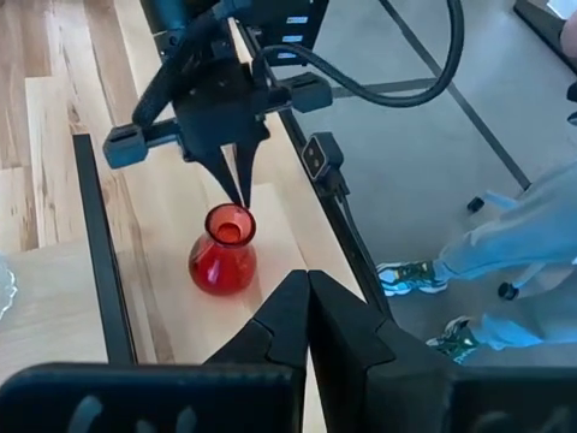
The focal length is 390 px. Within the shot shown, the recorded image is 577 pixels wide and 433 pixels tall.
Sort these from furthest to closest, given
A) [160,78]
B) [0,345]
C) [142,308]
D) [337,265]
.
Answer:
[337,265]
[142,308]
[0,345]
[160,78]

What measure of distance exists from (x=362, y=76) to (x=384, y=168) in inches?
24.40

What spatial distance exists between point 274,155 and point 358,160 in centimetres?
129.4

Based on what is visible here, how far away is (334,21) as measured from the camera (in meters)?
2.299

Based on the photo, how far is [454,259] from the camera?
4.114 feet

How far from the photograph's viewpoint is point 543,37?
108.38 inches

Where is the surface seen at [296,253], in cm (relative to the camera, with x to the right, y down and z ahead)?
(0.9, 4.2, 44.8)

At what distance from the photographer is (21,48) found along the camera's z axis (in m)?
0.510

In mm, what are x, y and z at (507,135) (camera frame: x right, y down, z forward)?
(1164, -431, 2098)

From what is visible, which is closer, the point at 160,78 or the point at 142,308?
the point at 160,78

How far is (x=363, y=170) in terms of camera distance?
1731 mm

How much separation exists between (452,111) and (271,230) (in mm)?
1955

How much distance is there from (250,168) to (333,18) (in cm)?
228.6

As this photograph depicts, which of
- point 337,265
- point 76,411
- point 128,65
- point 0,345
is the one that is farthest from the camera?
point 128,65

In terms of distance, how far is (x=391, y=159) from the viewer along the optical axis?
71.05 inches

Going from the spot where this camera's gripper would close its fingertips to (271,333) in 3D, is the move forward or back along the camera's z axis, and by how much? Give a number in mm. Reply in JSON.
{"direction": "back", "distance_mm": 43}

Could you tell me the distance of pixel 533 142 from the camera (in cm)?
211.2

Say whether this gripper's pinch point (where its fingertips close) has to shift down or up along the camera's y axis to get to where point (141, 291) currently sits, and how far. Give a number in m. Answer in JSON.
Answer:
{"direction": "down", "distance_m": 0.055}

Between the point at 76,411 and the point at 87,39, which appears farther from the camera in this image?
the point at 87,39

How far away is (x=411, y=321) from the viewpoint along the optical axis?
140.8cm

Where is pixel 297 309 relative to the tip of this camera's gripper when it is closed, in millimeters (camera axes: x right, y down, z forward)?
(-5, -1, -32)

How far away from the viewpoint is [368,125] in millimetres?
1888

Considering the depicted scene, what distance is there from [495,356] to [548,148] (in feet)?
4.284

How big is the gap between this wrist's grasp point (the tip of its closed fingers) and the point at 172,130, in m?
0.234

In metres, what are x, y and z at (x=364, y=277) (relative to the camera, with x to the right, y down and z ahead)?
(0.088, 0.070, 0.452)

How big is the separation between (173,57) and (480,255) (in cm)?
107.3

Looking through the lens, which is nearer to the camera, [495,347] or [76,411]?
[76,411]
